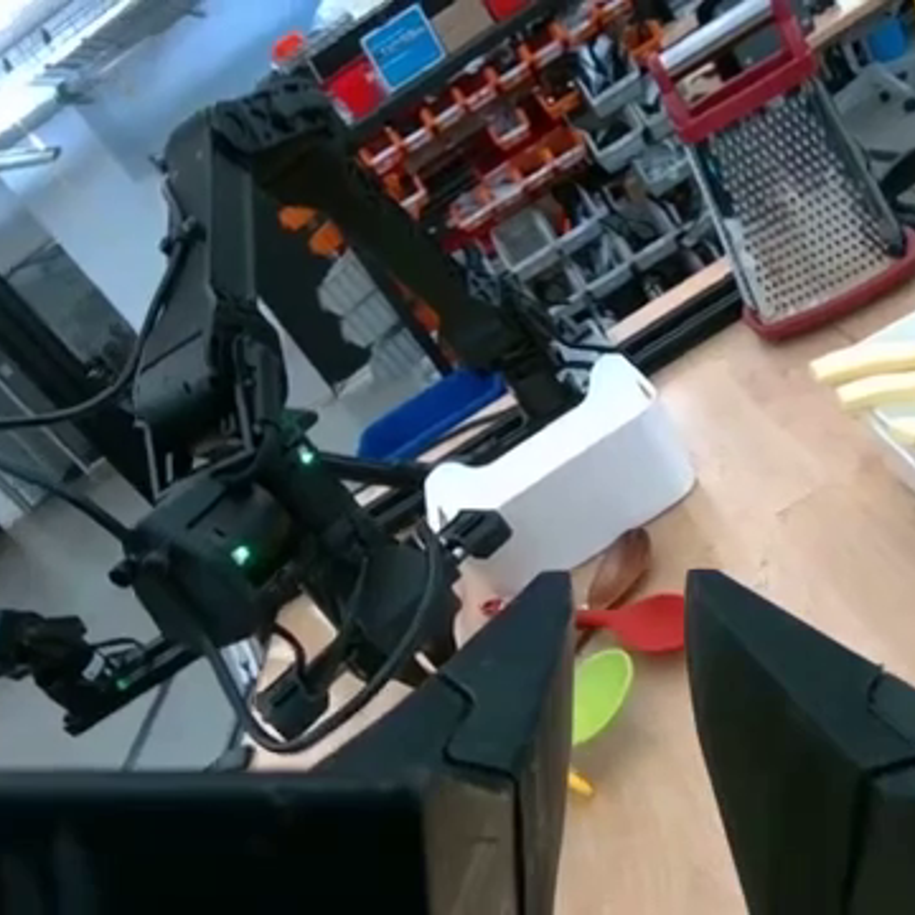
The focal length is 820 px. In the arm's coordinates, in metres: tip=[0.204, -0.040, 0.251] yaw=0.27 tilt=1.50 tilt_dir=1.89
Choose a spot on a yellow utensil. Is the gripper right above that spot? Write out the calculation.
Yellow utensil: pixel (883, 357)
Spot straight below the gripper: below the image
Gap right in the image ≈ 0.111 m
Gap up in the image ≈ 0.340 m
Image right, in the arm's axes = (cos(yaw), sin(yaw)) = (cos(0.27), sin(0.27)) = (0.964, 0.267)
Image up, in the arm's axes = (-sin(yaw), cos(yaw)) = (-0.267, 0.964)
Move = gap right × image right + gap up × image up = 0.111 × (0.964, 0.267) + 0.340 × (-0.267, 0.964) = (0.016, 0.357) m
Target = tip + move = (0.204, -0.040) + (0.016, 0.357) = (0.220, 0.317) m
Distance to move = √(0.016² + 0.357²) = 0.357 m
Lined up (within 0.02 m)? 0.357 ≥ 0.02, so no
